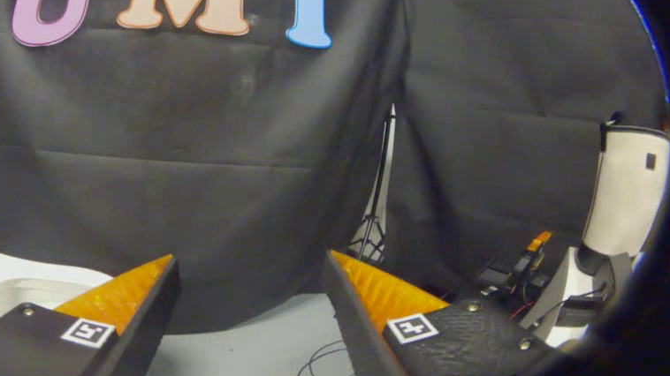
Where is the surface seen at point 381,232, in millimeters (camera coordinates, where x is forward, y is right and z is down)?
(1098, 183, 196)

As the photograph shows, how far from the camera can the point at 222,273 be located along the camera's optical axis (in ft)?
2.647

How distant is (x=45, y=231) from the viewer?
19.77 inches

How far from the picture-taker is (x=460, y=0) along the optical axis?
748 millimetres

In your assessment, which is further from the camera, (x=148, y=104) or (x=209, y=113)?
(x=209, y=113)

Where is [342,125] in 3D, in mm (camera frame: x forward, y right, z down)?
(870, 28, -215)

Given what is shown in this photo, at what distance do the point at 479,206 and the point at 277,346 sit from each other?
2.532 ft

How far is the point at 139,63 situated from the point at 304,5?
0.529 m

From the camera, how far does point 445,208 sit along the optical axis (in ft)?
2.946

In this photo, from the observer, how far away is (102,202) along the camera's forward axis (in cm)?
57.4

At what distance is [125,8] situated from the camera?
0.443m

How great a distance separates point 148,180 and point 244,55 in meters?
0.465

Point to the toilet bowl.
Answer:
(21, 288)

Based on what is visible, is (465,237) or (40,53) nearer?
(40,53)

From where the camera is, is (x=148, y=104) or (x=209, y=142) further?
(x=209, y=142)

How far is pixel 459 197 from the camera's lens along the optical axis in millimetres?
855

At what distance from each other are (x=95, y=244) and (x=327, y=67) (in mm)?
906

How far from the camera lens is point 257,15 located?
64.9 cm
